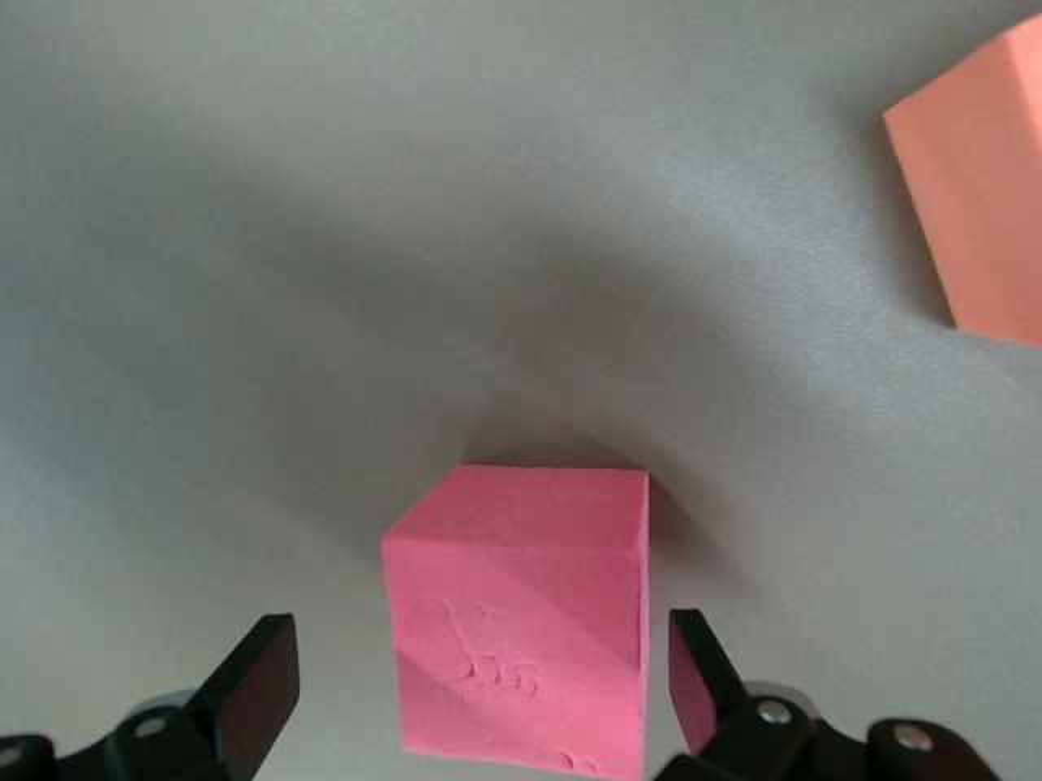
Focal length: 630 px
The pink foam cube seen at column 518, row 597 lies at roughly 0.147 meters from the camera.
